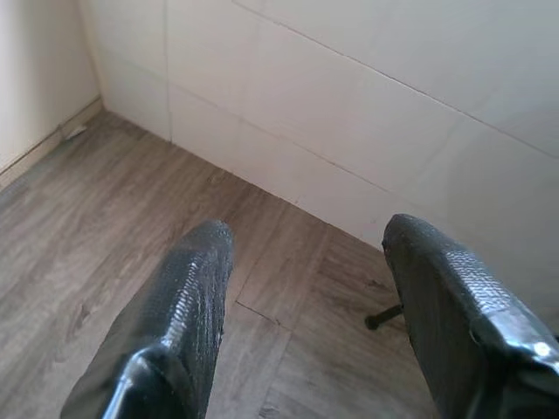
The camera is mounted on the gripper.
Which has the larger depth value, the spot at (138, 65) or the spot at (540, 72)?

spot at (138, 65)

